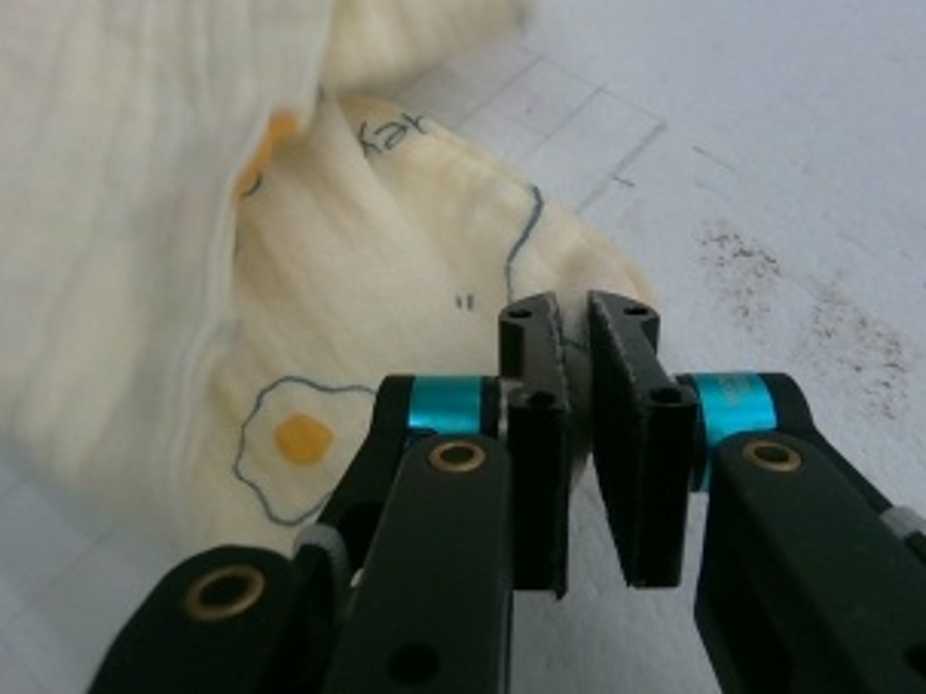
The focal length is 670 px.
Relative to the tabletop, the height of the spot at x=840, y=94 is 0 cm.
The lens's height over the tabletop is 11 cm.
